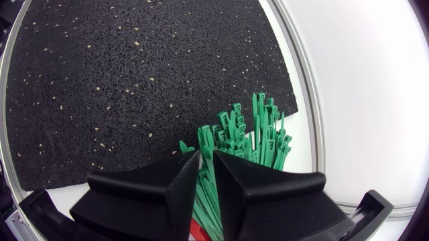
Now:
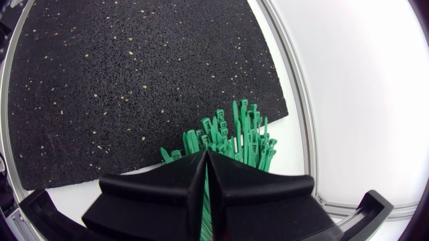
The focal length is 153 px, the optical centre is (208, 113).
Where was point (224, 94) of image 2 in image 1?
[236, 88]
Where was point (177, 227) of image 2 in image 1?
on the gripper
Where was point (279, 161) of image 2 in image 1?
[290, 159]
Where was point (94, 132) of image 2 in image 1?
[96, 129]
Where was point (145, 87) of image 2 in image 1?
[152, 79]
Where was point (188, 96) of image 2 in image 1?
[198, 89]
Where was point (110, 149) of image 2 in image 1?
[114, 147]
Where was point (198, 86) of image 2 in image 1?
[209, 79]
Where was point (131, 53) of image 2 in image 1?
[137, 43]
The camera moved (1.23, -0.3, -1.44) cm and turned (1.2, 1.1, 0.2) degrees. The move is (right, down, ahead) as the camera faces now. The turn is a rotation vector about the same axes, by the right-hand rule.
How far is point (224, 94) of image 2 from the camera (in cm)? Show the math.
Match in image 1: (236, 88)
Lens distortion: small
Without the rotation = (236, 88) rotated by (-1.2, -1.1, -0.2) degrees = (233, 91)
Disparity in x = 233 - 224 = 9 px, too small to triangulate
Depth ≈ 26.2 cm
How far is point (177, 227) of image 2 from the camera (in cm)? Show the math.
Match in image 1: it moves with the camera, so can't triangulate
Depth ≈ 3.0 cm
